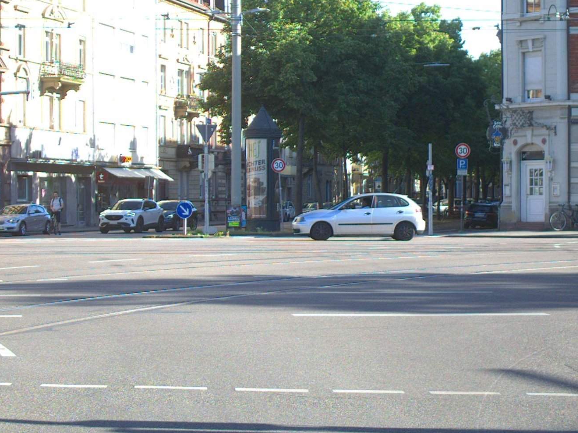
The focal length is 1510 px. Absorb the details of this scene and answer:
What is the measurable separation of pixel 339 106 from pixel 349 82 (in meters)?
5.64

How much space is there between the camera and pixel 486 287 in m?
21.6

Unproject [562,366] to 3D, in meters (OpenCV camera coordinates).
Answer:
(2.29, 1.24, 12.76)

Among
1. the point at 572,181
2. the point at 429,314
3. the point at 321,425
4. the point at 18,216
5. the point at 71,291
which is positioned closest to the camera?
the point at 321,425

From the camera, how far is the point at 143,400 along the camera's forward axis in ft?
33.5

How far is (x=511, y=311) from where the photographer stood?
1791 centimetres

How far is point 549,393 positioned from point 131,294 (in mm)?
9480

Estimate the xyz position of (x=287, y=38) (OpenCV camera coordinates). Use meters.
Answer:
(-0.09, -7.90, 67.70)

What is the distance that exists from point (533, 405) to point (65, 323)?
6507 mm

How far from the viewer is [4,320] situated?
15966 mm

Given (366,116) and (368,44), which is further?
(366,116)

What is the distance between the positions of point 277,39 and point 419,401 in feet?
193

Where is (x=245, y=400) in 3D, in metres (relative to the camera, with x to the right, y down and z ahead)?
(-0.30, 1.26, 10.43)

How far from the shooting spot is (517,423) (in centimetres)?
970

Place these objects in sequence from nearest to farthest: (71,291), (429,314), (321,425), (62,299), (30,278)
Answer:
1. (321,425)
2. (429,314)
3. (62,299)
4. (71,291)
5. (30,278)

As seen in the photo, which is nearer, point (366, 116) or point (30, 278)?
point (30, 278)

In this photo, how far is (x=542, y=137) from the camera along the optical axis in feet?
193

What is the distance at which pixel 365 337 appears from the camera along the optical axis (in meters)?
14.8

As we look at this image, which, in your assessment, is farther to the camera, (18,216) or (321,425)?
(18,216)

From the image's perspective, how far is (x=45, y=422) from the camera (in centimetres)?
918

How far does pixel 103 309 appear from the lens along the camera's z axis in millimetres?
17379

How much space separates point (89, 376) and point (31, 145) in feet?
219

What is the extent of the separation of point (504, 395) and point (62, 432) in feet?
11.5
